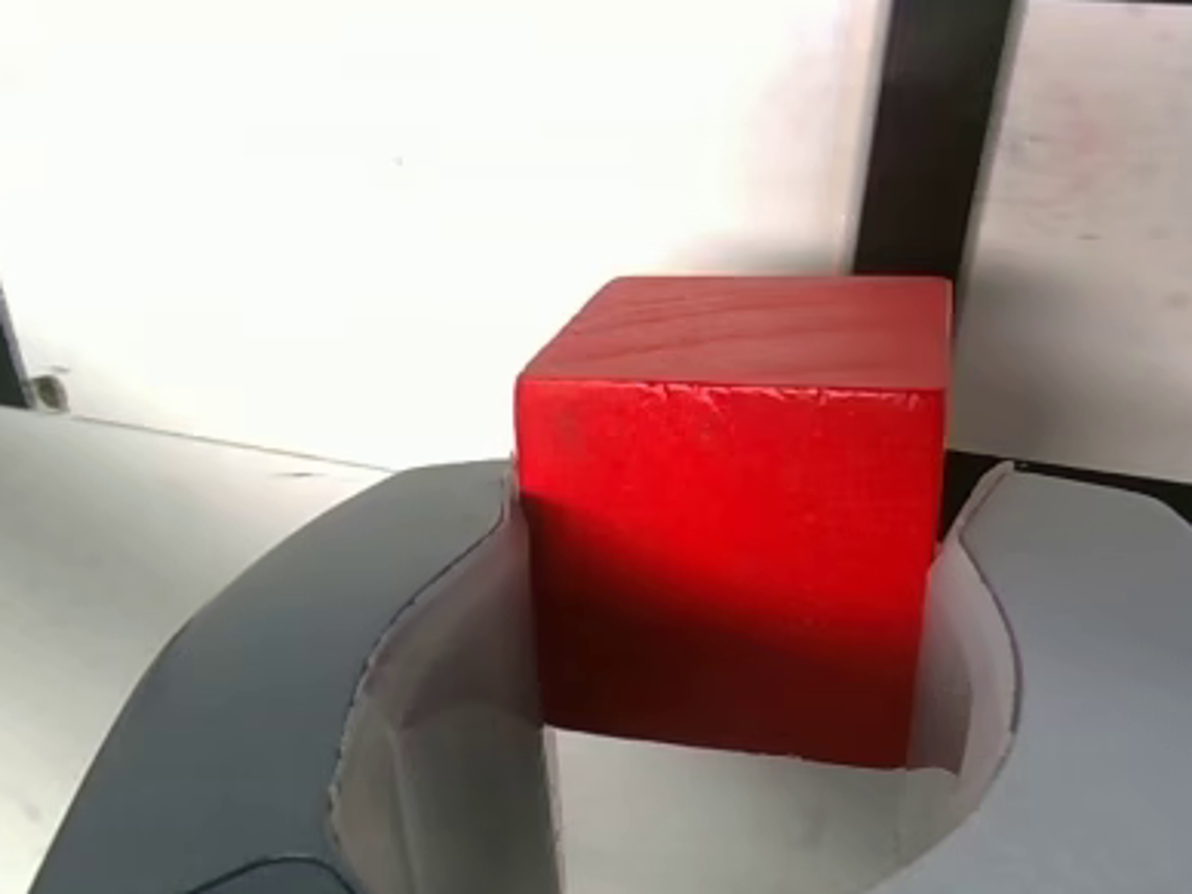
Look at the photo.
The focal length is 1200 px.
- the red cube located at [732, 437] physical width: 3.9cm
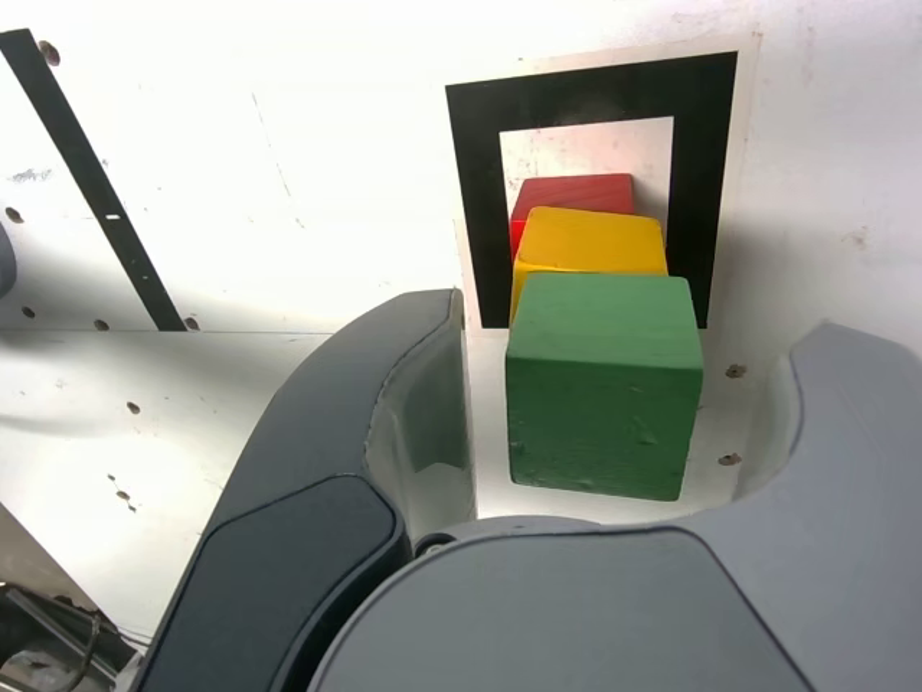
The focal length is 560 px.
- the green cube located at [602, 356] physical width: 3.8cm
